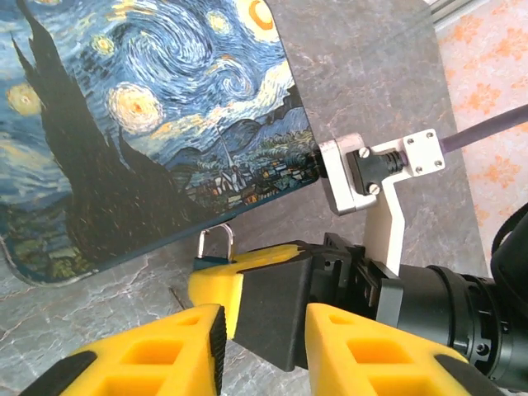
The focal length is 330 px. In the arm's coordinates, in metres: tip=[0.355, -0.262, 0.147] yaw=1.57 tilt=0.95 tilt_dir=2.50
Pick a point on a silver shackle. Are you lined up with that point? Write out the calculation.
Silver shackle: at (216, 242)
Going straight down, the gripper lands at: (124, 302)
Offset right in the image ~ 0.062 m
Offset up in the image ~ 0.041 m
Image right, in the arm's axes = (cos(yaw), sin(yaw)) = (cos(1.57), sin(1.57)) = (0.001, 1.000)
Image up, in the arm's axes = (-sin(yaw), cos(yaw)) = (-1.000, 0.001)
Move = offset right * image right + offset up * image up = 0.062 * (0.001, 1.000) + 0.041 * (-1.000, 0.001) = (-0.041, 0.062) m
Target = tip + move = (0.355, -0.262) + (-0.041, 0.062) = (0.314, -0.200) m
Length of the move = sqrt((-0.041)**2 + 0.062**2) = 0.074 m
Lined up (within 0.02 m)? 0.074 >= 0.02, so no
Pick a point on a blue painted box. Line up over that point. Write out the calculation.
Blue painted box: at (140, 124)
Going straight down, the gripper lands at: (124, 302)
Offset right in the image ~ -0.022 m, ignoring height (the point only appears right of the landing spot because of the viewpoint)
Offset up in the image ~ 0.080 m
Image right, in the arm's axes = (cos(yaw), sin(yaw)) = (cos(1.57), sin(1.57)) = (0.001, 1.000)
Image up, in the arm's axes = (-sin(yaw), cos(yaw)) = (-1.000, 0.001)
Move = offset right * image right + offset up * image up = -0.022 * (0.001, 1.000) + 0.080 * (-1.000, 0.001) = (-0.080, -0.022) m
Target = tip + move = (0.355, -0.262) + (-0.080, -0.022) = (0.275, -0.284) m
Length of the move = sqrt((-0.080)**2 + (-0.022)**2) = 0.083 m
Lined up already (within 0.02 m)? 0.083 >= 0.02, so no
